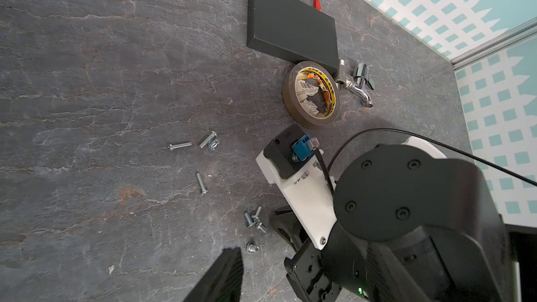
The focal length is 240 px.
| the tape roll lateral offset from jaws | right by 17 mm |
| end effector lateral offset to the screw @ <402, 212> | right by 48 mm |
| gripper-frame vertical shift to the screw @ <402, 212> | up by 3 mm |
| forward reach from the jaw tips to the tape roll | 302 mm |
